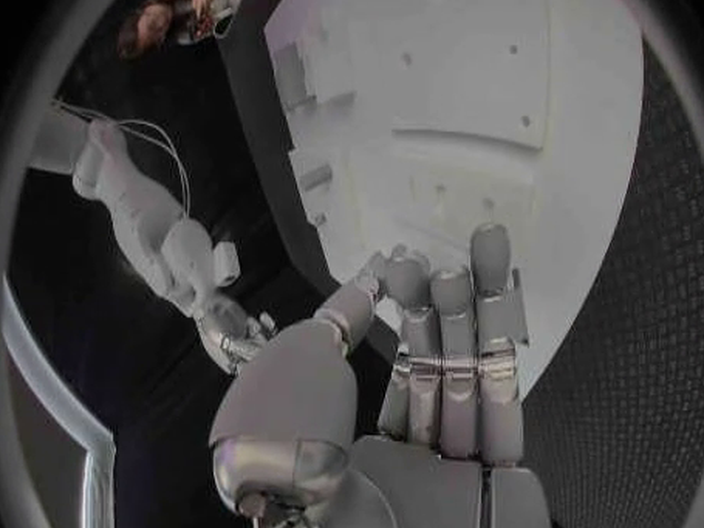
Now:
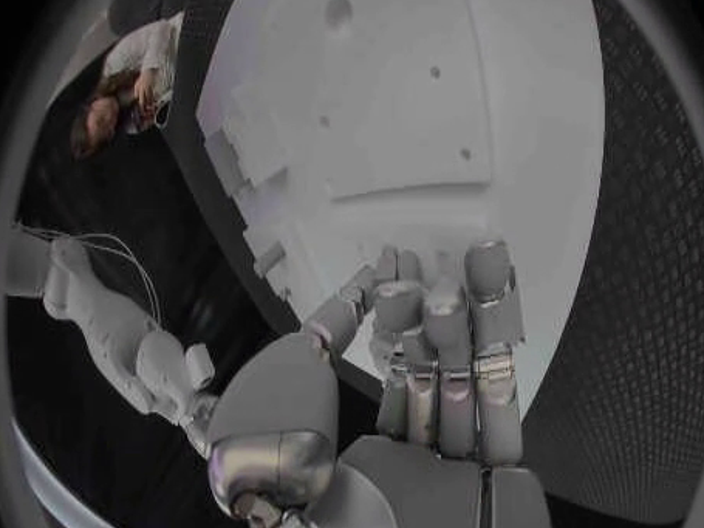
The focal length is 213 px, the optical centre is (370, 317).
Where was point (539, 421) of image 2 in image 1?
[539, 408]
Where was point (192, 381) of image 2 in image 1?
[215, 276]
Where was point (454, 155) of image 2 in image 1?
[515, 119]
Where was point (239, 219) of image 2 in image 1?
[287, 137]
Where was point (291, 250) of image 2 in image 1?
[339, 174]
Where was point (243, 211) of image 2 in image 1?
[293, 131]
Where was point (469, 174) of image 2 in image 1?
[525, 137]
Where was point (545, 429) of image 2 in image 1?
[542, 418]
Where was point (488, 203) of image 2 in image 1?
[536, 169]
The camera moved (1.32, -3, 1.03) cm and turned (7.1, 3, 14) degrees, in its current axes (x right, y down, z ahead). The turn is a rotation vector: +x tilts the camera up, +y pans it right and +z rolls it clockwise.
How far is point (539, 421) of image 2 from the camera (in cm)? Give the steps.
Same point in image 1: (539, 408)
Lens distortion: too large to triangulate
Depth ≈ 16.1 cm
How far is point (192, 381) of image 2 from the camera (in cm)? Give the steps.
Same point in image 1: (215, 276)
Lens distortion: too large to triangulate
Depth ≈ 22.6 cm
